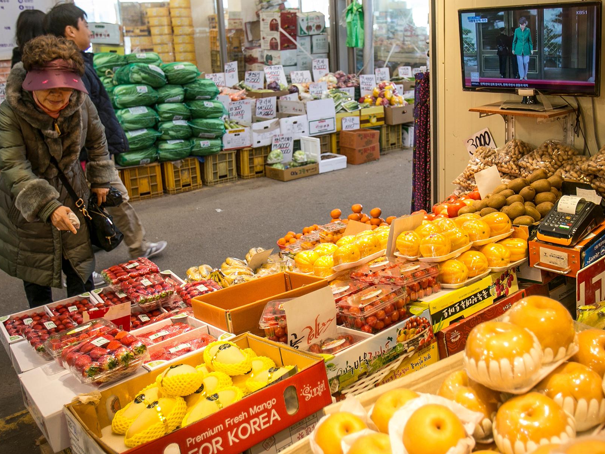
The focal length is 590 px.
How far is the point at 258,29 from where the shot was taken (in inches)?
380

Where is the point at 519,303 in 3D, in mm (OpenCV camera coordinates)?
(569, 200, 1554)

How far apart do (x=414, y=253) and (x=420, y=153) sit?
2300mm

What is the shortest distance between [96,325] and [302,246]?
44.7 inches

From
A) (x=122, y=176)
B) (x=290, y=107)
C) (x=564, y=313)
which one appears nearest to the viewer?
(x=564, y=313)

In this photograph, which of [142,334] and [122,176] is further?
[122,176]

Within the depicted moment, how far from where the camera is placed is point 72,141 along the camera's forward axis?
312 centimetres

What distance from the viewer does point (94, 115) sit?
11.2ft

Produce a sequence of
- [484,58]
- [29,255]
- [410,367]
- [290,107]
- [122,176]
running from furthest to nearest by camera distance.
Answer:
[290,107], [122,176], [484,58], [29,255], [410,367]

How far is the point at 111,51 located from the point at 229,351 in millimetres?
6785

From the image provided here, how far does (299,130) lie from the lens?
26.6 feet

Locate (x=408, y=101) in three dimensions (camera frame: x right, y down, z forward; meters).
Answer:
(1.73, -2.05, 9.64)

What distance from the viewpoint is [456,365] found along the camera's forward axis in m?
1.71

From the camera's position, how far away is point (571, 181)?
3.26 meters

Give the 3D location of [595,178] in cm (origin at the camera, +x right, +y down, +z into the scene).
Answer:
(167, -28, 335)

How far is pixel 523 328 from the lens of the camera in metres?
1.39

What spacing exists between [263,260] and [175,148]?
4.19 m

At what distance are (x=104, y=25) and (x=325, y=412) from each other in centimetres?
745

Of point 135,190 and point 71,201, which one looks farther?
point 135,190

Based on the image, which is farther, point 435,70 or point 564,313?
point 435,70

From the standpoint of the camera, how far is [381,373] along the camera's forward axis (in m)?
2.24

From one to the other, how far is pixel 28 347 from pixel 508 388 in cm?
192

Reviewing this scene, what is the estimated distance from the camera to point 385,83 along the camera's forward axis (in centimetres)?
931
